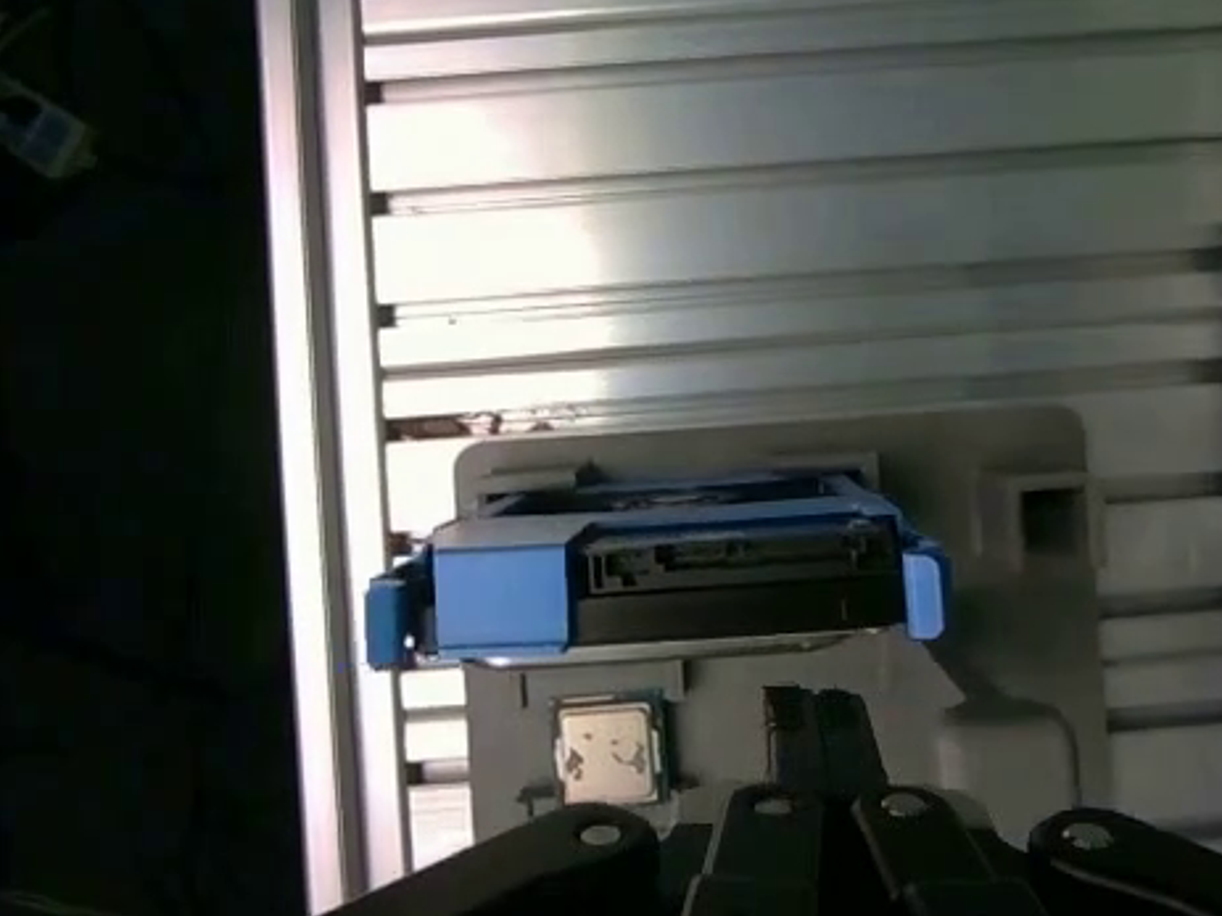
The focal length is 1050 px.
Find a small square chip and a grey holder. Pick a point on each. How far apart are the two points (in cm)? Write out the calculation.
Small square chip: pixel (608, 756), depth ≈ 34.0 cm
Grey holder: pixel (1030, 487), depth ≈ 32.1 cm
Gap across the image ≈ 16.1 cm
Depth gap = 34.0 - 32.1 = 1.9 cm
Distance = √(gap across the image² + depth gap²) = √(16.1² + 1.9²) = 16.2 cm
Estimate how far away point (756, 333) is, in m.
0.37
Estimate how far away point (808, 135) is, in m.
0.37
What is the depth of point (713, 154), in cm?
36.9
